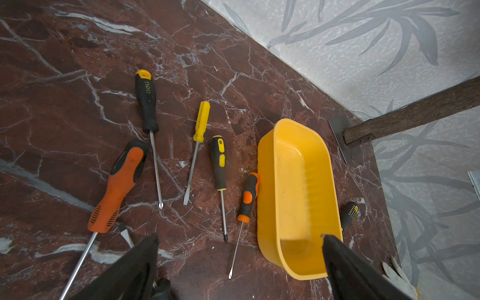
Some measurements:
Query: What's the distance from my viewpoint to the yellow-handled flathead at (201, 122)? Tell me briefly.
Result: The z-distance from the camera to the yellow-handled flathead at (201, 122) is 0.28 metres.
Query: How should I move, left or right, to get my gripper in line with the yellow-handled flathead at (201, 122)? Tell me briefly.
Result: For alignment with the yellow-handled flathead at (201, 122), the direction of travel is left.
